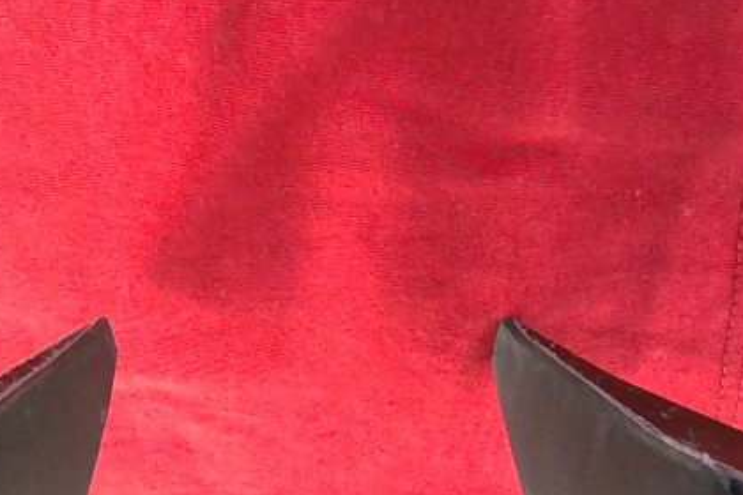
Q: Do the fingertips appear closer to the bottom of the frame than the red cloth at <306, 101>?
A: Yes.
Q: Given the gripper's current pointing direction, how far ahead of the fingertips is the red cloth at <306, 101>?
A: 25 mm.
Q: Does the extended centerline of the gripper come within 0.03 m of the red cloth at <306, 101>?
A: No.
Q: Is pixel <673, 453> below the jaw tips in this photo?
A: Yes.
